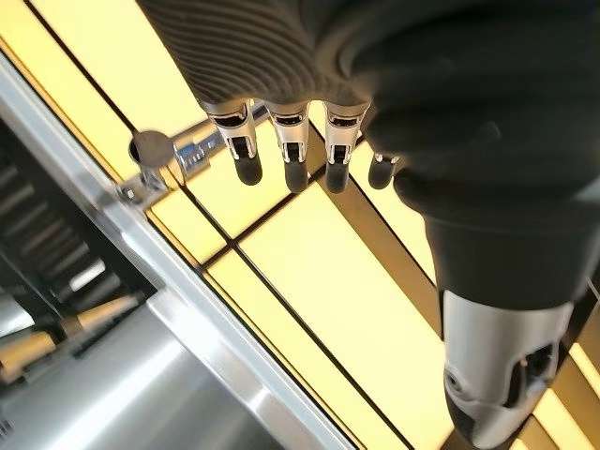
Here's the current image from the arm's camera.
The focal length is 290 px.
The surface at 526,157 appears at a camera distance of 5.1 cm.
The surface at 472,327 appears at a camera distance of 7.1 cm.
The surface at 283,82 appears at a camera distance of 7.6 cm.
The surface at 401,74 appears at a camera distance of 5.3 cm.
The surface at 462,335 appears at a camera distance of 7.4 cm.
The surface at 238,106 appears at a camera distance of 10.5 cm.
